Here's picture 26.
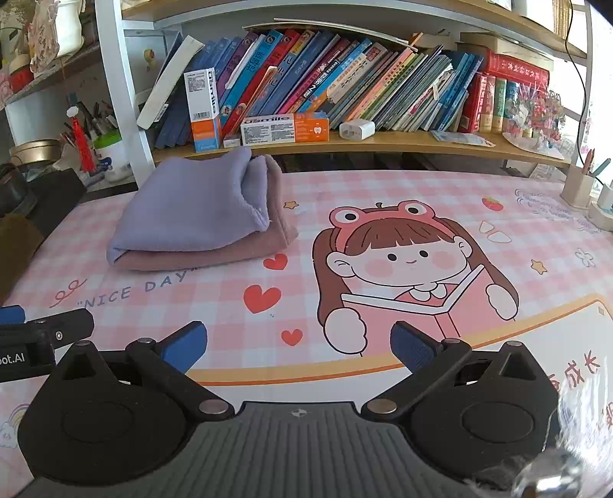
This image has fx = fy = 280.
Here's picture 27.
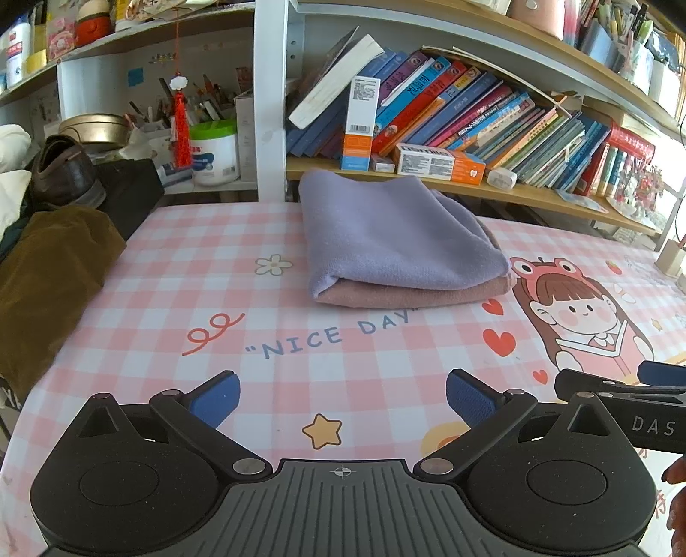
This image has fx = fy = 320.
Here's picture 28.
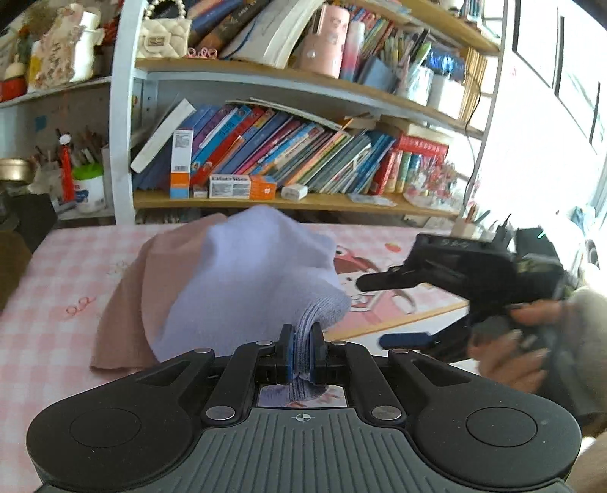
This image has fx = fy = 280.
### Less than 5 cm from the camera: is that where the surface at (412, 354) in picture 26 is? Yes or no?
No

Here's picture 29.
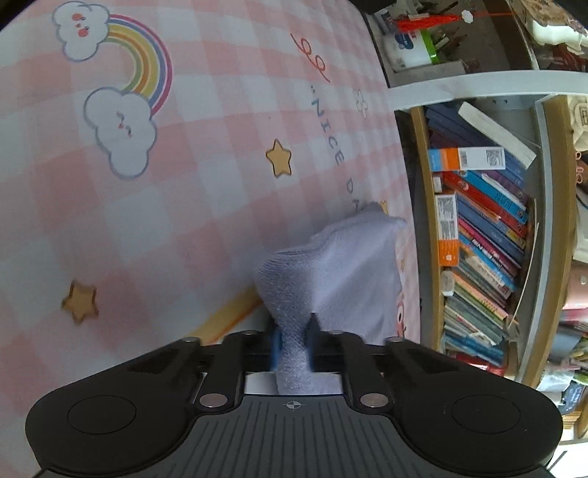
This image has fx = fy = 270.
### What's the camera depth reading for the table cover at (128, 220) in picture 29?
About 9.0 cm from the camera.

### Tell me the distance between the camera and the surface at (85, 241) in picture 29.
The camera is 7.6 cm from the surface at (85, 241) in picture 29.

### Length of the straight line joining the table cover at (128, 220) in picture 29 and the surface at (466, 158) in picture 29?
Somewhere around 48.7 cm.

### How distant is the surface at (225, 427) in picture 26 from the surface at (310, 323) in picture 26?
Around 17.8 cm, point to point.

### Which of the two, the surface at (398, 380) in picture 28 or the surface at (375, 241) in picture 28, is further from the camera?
My answer is the surface at (375, 241) in picture 28.

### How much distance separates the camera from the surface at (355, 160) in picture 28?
It's about 68.0 cm away.

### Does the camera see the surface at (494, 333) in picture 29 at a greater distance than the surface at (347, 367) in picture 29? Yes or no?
Yes

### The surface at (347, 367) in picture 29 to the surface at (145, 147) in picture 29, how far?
They're about 10.9 cm apart.

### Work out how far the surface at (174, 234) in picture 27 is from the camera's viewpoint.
I'd estimate 36.1 cm.

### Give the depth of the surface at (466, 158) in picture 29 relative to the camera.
It's 38.4 cm away.

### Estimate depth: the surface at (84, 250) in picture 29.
Close to 7.5 cm.

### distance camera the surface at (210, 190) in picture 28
The surface at (210, 190) in picture 28 sits about 54.8 cm away.

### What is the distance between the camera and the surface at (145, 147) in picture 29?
The camera is 9.3 cm from the surface at (145, 147) in picture 29.

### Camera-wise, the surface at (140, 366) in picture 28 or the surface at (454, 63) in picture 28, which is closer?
The surface at (140, 366) in picture 28, it seems.

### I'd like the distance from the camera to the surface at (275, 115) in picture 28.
Estimated at 56.3 cm.

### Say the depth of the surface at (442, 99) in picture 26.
43.8 cm.

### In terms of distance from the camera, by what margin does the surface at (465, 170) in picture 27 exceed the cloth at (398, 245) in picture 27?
16.8 cm more distance.

